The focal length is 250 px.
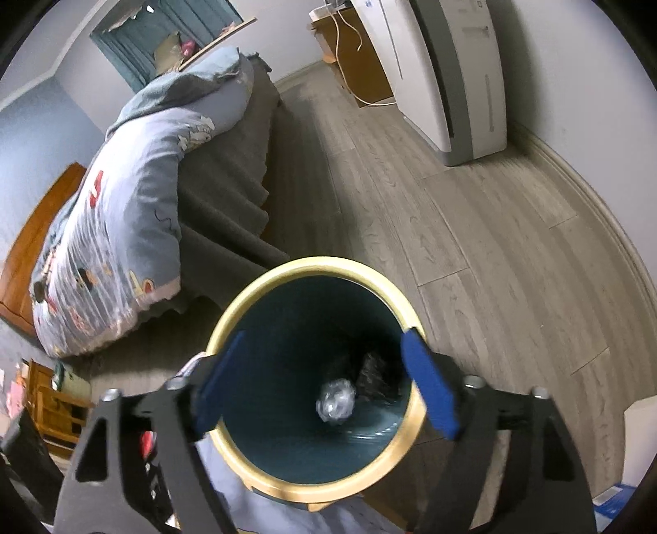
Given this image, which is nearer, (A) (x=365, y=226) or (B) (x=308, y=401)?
(B) (x=308, y=401)

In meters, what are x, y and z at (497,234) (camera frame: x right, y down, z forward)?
(0.383, -0.077, 0.463)

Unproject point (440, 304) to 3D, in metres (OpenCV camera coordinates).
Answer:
(0.227, 0.069, 0.456)

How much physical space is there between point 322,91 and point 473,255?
1552 mm

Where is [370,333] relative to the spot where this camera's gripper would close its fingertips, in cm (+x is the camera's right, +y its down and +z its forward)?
(7.1, 6.6, 26.0)

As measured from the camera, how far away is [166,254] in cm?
28.1

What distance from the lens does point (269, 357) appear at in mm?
349

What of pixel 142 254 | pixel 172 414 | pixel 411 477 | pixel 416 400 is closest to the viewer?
pixel 172 414

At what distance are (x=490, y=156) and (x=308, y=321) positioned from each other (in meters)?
0.688

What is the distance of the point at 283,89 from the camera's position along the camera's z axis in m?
1.987

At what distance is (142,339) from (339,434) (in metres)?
0.924

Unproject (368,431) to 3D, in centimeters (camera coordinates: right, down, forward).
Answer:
(7.7, 28.8, 37.8)

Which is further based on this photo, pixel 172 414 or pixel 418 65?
pixel 418 65

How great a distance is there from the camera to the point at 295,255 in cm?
69.4

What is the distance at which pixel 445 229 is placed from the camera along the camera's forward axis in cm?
53.1

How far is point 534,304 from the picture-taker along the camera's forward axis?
0.358 metres

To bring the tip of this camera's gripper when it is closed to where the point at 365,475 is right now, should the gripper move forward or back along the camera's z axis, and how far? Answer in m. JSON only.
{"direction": "forward", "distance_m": 0.019}

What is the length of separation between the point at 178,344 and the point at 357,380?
64.9 cm

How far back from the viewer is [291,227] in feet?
2.504

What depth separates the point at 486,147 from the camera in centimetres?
55.3

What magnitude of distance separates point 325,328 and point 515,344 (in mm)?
347

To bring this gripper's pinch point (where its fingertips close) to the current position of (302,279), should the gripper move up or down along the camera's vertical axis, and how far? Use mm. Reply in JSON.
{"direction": "up", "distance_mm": 25}

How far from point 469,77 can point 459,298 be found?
1.702 ft

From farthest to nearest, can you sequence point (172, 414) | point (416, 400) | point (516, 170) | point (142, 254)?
point (516, 170) → point (142, 254) → point (416, 400) → point (172, 414)

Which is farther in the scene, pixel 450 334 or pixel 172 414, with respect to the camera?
pixel 450 334

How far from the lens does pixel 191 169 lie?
1.301 feet

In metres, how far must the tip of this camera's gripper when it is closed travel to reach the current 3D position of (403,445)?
0.116
